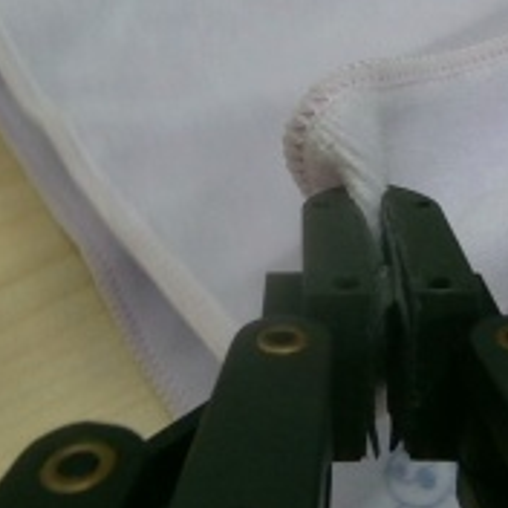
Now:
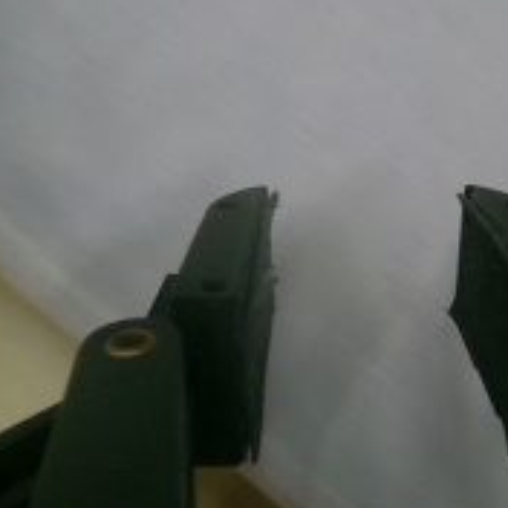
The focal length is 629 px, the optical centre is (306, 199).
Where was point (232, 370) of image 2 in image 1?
on the gripper
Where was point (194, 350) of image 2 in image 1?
on the gripper
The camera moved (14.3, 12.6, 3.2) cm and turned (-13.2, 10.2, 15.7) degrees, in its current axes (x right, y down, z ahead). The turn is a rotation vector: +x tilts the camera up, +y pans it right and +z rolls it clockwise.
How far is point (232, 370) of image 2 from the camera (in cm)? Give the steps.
In image 1: it moves with the camera, so can't triangulate
Estimated depth ≈ 7.3 cm
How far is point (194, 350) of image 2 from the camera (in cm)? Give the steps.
In image 1: it moves with the camera, so can't triangulate
Estimated depth ≈ 7.3 cm
